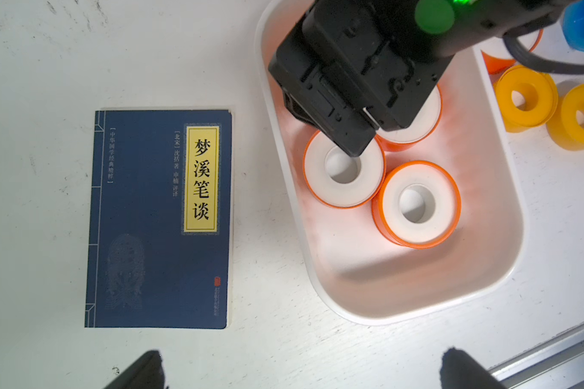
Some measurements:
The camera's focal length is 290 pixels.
Shove the orange-rimmed roll at column 417, row 201 away from the navy booklet at column 160, row 176: does it go right or left in this picture?
right

To swap the orange-rimmed roll at column 417, row 201 and the navy booklet at column 160, row 176, which way should someone at the camera slide the navy booklet at column 160, row 176, left or right?
right

